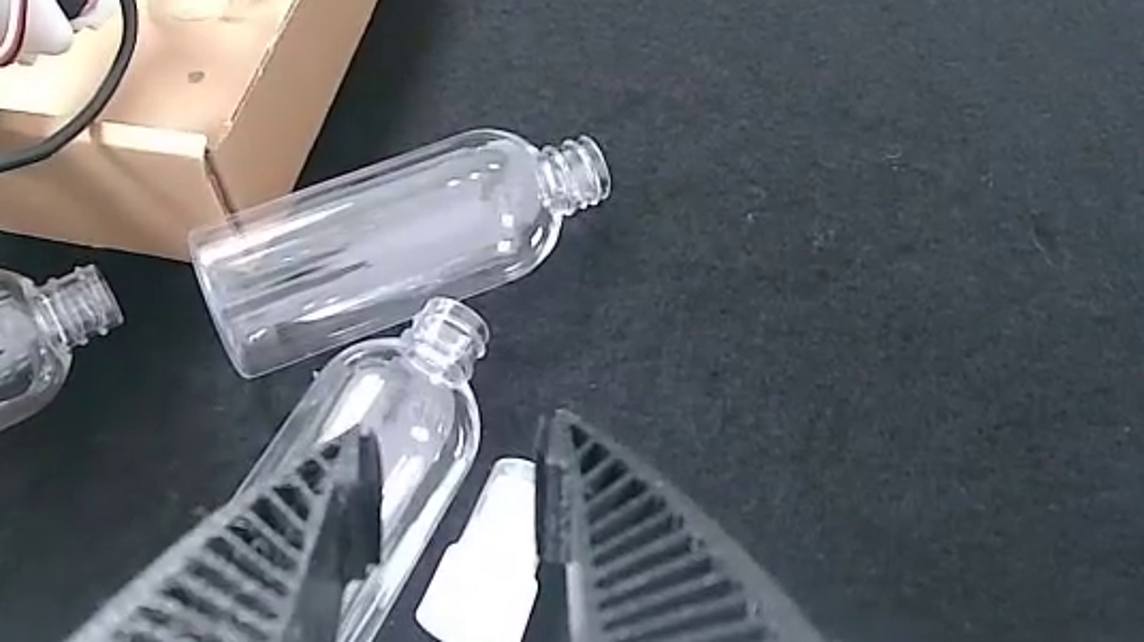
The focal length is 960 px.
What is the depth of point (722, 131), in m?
0.289
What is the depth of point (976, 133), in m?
0.282
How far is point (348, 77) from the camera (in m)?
0.312
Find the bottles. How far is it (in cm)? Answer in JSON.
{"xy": [393, 248], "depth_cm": 24.1}
